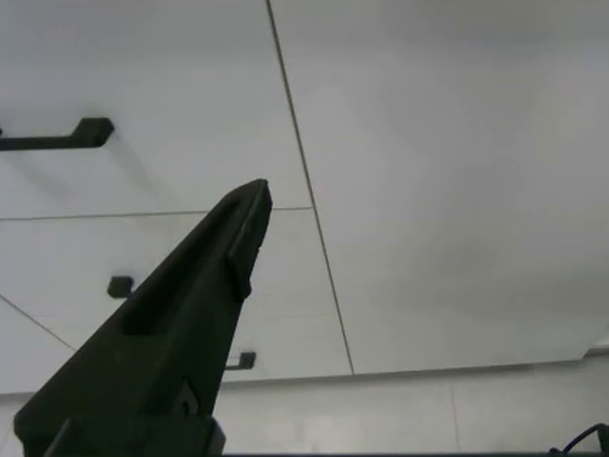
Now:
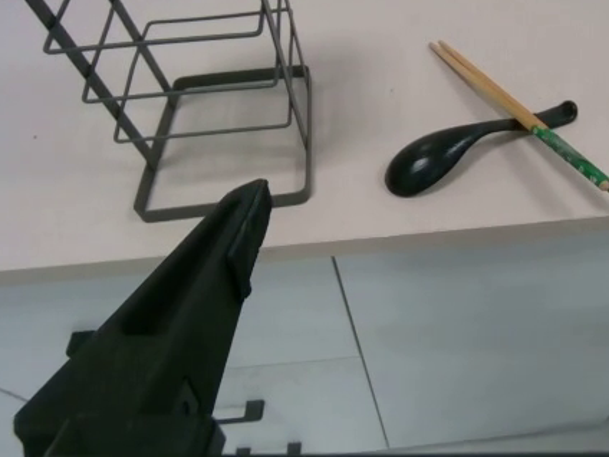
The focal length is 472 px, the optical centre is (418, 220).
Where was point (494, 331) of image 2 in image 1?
[463, 169]
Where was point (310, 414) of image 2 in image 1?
[262, 305]
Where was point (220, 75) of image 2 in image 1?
out of view
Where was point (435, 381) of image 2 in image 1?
[399, 258]
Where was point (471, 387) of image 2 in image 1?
[440, 274]
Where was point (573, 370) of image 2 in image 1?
[552, 257]
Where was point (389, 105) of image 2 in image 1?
out of view
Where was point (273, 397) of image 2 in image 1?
hidden
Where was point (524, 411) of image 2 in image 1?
[499, 327]
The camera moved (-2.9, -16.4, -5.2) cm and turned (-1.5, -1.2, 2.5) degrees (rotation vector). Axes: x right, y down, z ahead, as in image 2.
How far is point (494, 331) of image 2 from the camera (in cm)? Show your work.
In image 1: (463, 169)
Lens distortion: small
Without the rotation = (463, 169) rotated by (1.5, 1.2, -2.5) degrees = (471, 154)
Parallax in y = 154 - 331 = -177 px
Pixels from centre = 154 - 220 = -66 px
Depth = (focal length · move down - pixels from centre · move ahead) / parallax = (472 · (-16.4) - (-66) · (-5.2)) / (-177) = (-7740.8 - 343.2) / (-177) = -8084 / (-177) = 45.7 cm
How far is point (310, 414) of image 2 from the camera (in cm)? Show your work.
In image 1: (262, 305)
Lens distortion: small
Without the rotation = (262, 305) rotated by (1.5, 1.2, -2.5) degrees = (277, 298)
Parallax in y = 298 - 414 = -116 px
Pixels from centre = 298 - 220 = 78 px
Depth = (focal length · move down - pixels from centre · move ahead) / parallax = (472 · (-16.4) - 78 · (-5.2)) / (-116) = (-7740.8 - (-405.6)) / (-116) = -7335.2 / (-116) = 63.2 cm
